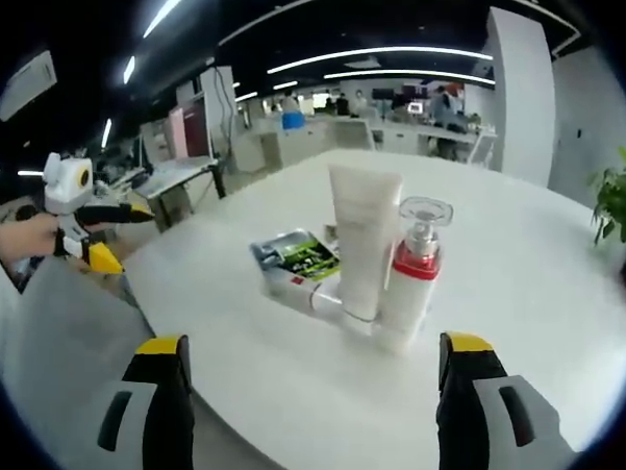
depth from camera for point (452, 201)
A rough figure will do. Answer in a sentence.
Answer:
Point (452, 201) appears at a camera distance of 51 cm.
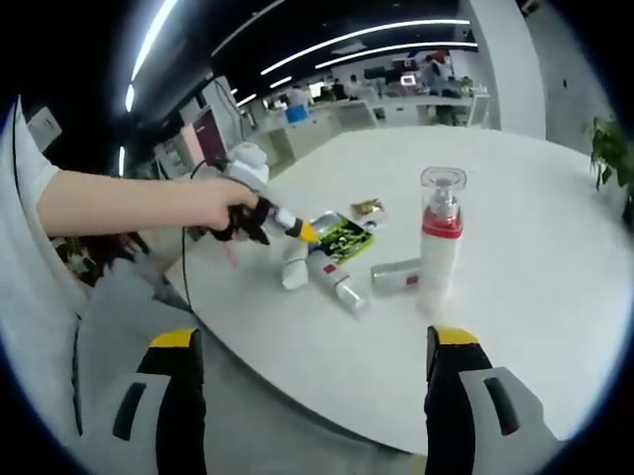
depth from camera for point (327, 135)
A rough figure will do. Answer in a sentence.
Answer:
Point (327, 135) appears at a camera distance of 253 cm.
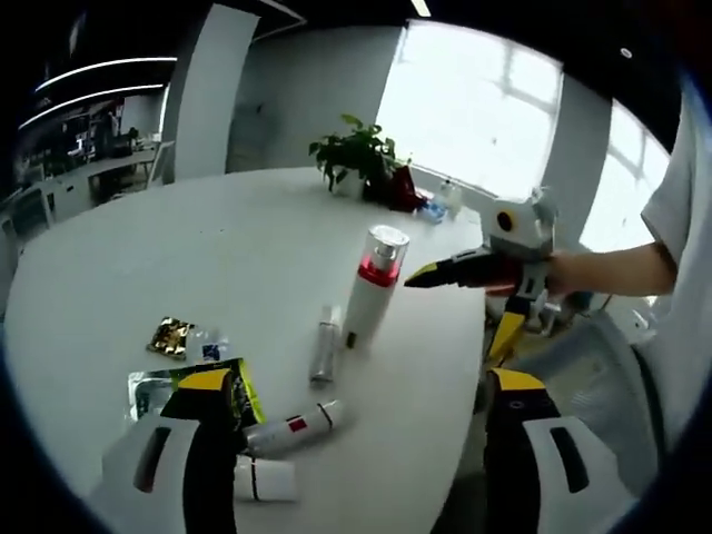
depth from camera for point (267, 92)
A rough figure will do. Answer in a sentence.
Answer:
Point (267, 92) appears at a camera distance of 241 cm.
